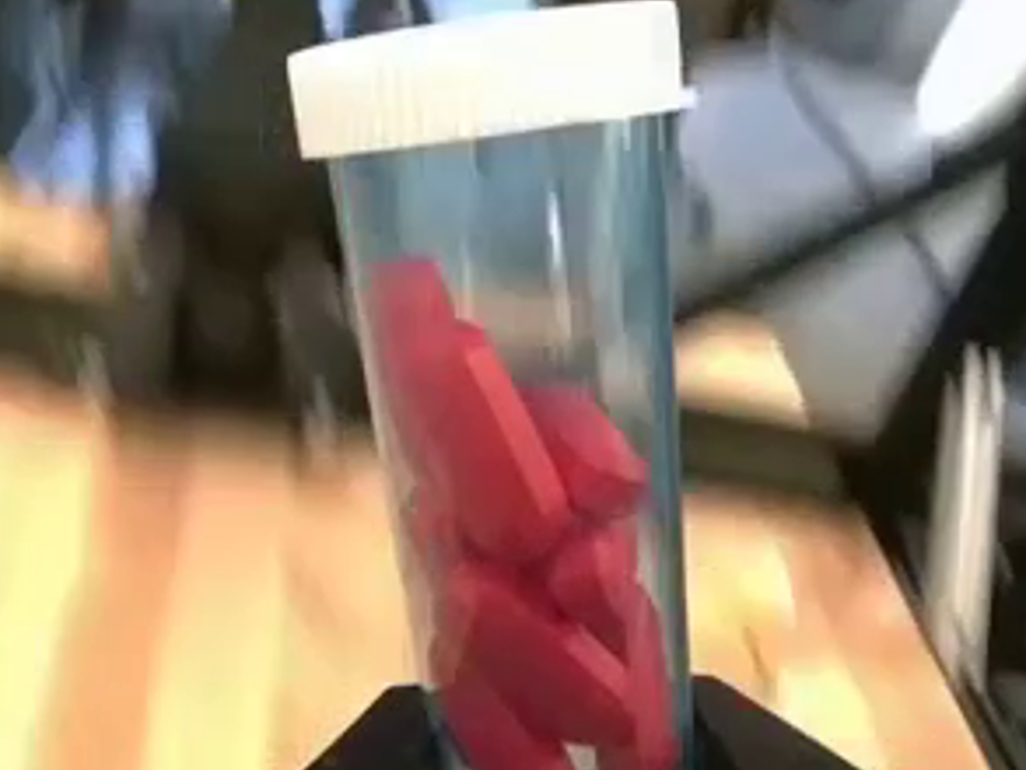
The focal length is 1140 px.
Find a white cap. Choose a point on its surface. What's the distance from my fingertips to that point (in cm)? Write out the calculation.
Where the fingertips would meet: pixel (543, 738), depth ≈ 11.0 cm
White cap: pixel (555, 68), depth ≈ 6.9 cm
Ahead = object depth - fingertip depth = 6.9 - 11.0 = -4.1 cm
Right of the fingertips ≈ -0.3 cm
Down from the fingertips ≈ -4.8 cm
Straight-line distance = √(ahead² + right² + down²) = √((-4.1)² + (-0.3)² + (-4.8)²) = 6.3 cm
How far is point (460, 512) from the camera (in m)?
0.083
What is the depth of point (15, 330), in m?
0.551
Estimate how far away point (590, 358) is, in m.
0.079
